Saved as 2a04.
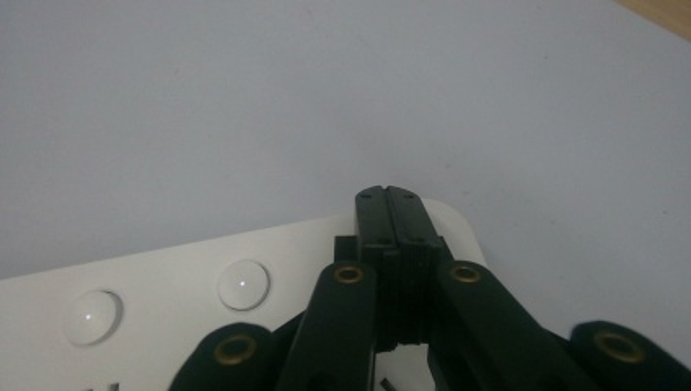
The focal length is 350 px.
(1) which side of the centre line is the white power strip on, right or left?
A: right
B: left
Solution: B
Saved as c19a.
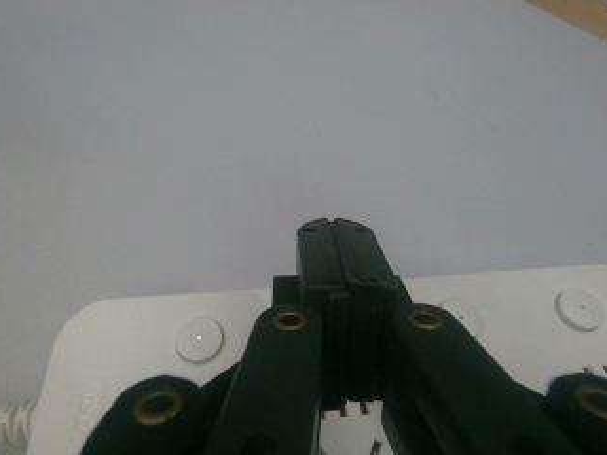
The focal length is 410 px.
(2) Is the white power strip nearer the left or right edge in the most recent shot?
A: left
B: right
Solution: B
